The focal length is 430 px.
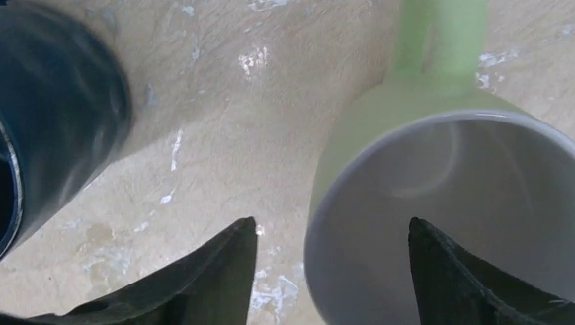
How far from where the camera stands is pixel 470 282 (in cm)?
8.4

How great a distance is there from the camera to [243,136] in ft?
0.688

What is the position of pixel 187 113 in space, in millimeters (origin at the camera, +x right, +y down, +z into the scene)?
(-46, -23, 208)

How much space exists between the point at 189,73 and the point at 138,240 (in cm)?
9.5

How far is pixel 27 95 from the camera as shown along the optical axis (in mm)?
138

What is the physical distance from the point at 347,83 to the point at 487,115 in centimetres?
10.3

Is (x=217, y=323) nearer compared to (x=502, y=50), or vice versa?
(x=217, y=323)

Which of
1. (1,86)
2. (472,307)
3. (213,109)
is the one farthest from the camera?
(213,109)

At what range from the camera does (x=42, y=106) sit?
0.468ft

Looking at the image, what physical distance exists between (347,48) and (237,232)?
104mm

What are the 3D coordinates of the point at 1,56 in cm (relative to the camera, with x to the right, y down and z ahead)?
(-8.3, -3.1, 13.6)

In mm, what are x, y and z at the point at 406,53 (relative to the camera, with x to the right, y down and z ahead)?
(51, -46, 180)

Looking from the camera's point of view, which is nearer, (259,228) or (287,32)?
(287,32)

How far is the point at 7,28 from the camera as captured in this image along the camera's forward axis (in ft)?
0.487

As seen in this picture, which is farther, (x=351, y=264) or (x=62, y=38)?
(x=62, y=38)

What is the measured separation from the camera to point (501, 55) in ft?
0.603

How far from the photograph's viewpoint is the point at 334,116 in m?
0.202

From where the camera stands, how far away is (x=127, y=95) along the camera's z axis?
0.675ft

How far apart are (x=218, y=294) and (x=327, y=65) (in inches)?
4.91

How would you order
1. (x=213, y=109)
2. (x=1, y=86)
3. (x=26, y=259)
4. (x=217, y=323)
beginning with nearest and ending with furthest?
(x=217, y=323) < (x=1, y=86) < (x=213, y=109) < (x=26, y=259)

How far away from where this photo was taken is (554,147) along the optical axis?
0.339 feet

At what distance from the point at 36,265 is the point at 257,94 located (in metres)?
0.159

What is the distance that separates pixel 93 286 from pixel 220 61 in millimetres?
149
